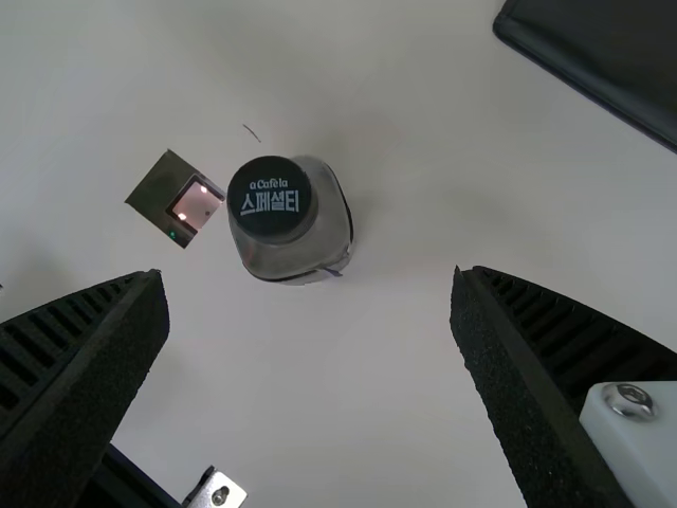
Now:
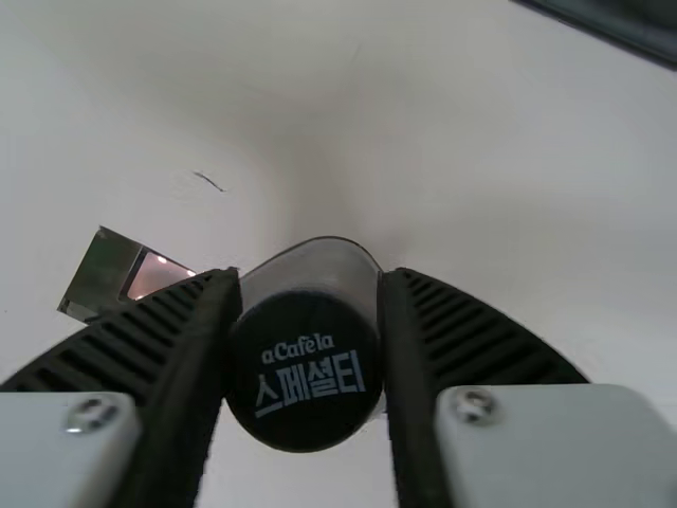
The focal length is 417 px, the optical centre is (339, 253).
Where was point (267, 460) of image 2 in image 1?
[246, 342]
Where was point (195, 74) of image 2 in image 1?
[259, 56]
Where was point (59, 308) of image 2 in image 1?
[126, 201]
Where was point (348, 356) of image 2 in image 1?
[293, 192]
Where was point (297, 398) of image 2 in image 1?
[263, 209]
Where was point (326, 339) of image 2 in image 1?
[284, 182]
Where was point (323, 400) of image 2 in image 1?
[276, 212]
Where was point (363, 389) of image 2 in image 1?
[297, 211]
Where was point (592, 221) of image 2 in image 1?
[532, 219]
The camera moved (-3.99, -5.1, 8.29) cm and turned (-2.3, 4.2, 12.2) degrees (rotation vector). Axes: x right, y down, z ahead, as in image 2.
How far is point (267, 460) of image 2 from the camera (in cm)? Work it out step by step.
Same point in image 1: (246, 342)
Lens distortion: small
Without the rotation = (246, 342) rotated by (2.3, -4.2, -12.2) degrees = (234, 347)
Parallax in y = 347 - 460 = -113 px
Pixels from centre = 347 - 253 = 94 px
Depth = (focal length * move down - pixels from centre * move ahead) / parallax = (417 * (-5.1) - 94 * 8.29) / (-113) = (-2126.7 - 779.26) / (-113) = -2905.96 / (-113) = 25.7 cm
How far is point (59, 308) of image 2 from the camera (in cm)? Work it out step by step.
Same point in image 1: (126, 201)
Lens distortion: small
Without the rotation = (126, 201) rotated by (2.3, -4.2, -12.2) degrees = (77, 233)
Parallax in y = 233 - 308 = -75 px
Pixels from centre = 233 - 253 = -20 px
Depth = (focal length * move down - pixels from centre * move ahead) / parallax = (417 * (-5.1) - (-20) * 8.29) / (-75) = (-2126.7 - (-165.8)) / (-75) = -1960.9 / (-75) = 26.1 cm
